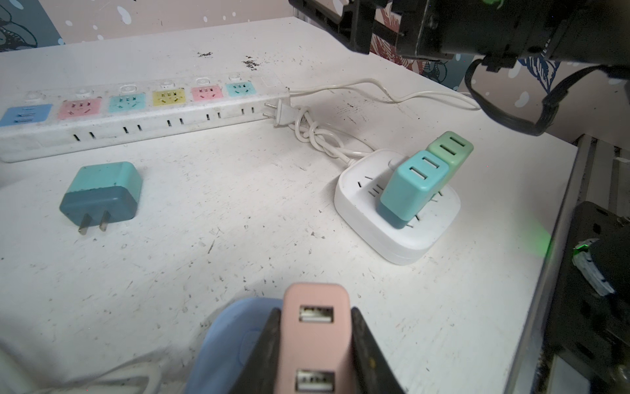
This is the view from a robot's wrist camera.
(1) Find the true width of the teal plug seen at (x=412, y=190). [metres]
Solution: 0.030
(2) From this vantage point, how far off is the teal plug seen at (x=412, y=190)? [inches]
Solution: 5.9
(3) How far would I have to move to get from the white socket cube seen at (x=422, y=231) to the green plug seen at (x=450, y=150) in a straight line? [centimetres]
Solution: 6.3
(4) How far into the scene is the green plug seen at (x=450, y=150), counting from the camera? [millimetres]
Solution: 172
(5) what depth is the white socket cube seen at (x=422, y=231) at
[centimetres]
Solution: 17.8
